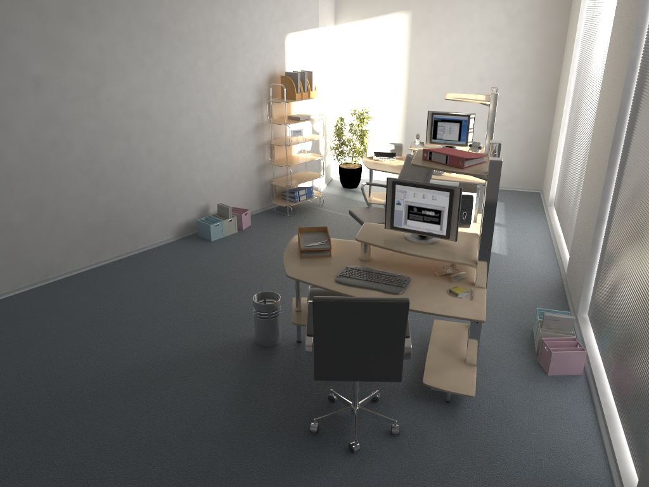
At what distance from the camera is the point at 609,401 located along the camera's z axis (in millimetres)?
3613

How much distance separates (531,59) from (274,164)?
3596mm

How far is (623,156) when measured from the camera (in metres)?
3.98

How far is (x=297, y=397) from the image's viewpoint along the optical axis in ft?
12.3

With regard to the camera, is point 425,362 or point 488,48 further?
point 488,48

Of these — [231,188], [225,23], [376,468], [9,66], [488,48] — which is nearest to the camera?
[376,468]

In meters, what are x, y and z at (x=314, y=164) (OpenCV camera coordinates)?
(-0.14, -1.07, 7.63)

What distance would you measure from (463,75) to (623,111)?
381cm

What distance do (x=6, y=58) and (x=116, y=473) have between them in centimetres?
342

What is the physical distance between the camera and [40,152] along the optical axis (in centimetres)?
494

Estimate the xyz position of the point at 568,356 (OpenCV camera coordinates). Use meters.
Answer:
(1.70, 0.78, 3.90)

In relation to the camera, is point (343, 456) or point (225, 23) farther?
point (225, 23)

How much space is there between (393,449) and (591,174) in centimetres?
288

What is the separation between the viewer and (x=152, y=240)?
6029 millimetres

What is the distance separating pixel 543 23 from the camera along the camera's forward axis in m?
7.05

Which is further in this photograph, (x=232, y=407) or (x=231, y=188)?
(x=231, y=188)

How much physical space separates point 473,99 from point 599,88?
129 cm

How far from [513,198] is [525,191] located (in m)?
0.40

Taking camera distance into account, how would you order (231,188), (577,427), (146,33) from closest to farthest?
(577,427), (146,33), (231,188)

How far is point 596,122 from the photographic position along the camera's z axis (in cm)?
467

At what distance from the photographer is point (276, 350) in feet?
13.9

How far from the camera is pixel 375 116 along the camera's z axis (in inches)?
317

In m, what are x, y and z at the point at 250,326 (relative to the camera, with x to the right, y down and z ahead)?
(-0.60, 0.67, 4.56)
